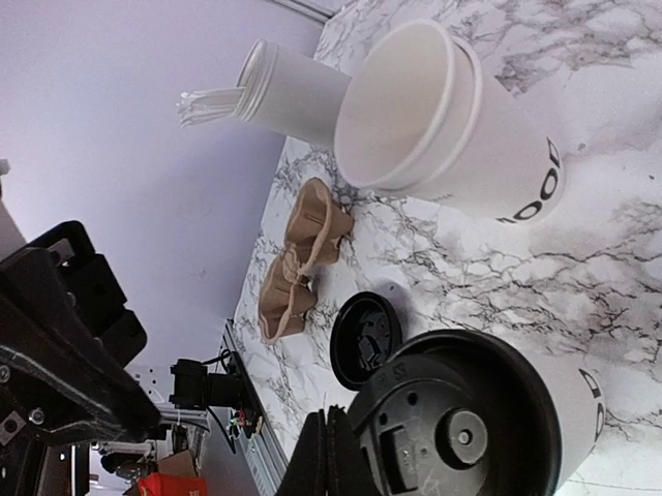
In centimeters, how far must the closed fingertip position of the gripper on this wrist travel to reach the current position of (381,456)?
3.8

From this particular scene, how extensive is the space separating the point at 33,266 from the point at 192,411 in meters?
0.862

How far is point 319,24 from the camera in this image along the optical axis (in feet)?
2.334

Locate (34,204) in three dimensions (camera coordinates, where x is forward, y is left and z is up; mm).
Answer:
(559, 585, 83)

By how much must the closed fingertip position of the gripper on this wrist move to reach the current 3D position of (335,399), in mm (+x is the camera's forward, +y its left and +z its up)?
(261, -13, -111)

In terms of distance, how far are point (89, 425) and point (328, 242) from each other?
331 millimetres

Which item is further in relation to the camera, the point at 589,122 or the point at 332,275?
the point at 332,275

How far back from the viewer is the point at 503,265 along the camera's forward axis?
0.721 feet

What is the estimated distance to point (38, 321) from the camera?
79 mm

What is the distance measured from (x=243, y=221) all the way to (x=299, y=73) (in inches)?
16.76

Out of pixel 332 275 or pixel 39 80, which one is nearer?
pixel 332 275

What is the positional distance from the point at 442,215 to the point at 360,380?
0.528 ft

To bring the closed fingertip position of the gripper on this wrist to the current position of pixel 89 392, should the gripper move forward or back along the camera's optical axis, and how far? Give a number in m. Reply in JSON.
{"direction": "back", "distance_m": 0.025}

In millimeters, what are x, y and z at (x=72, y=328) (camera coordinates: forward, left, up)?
(82, 70, -23)

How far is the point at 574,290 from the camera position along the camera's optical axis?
169 mm

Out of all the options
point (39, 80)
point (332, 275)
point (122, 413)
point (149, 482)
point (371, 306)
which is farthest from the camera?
point (149, 482)

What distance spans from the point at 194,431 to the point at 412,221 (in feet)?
3.268

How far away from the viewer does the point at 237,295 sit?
78.6 centimetres

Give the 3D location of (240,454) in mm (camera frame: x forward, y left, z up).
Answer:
(569, 151, -384)

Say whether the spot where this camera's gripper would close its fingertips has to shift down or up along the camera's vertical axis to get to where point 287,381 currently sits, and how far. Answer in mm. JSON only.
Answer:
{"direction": "down", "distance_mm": 135}

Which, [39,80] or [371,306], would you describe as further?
[39,80]

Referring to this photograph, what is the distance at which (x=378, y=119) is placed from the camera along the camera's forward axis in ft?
0.625

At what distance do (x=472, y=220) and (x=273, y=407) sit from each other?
39.2 cm

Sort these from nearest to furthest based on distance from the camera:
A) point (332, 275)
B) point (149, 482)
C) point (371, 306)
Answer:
1. point (371, 306)
2. point (332, 275)
3. point (149, 482)

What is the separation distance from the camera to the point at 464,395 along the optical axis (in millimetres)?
91

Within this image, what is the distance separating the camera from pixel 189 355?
77.4 centimetres

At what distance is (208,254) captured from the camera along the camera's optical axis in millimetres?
734
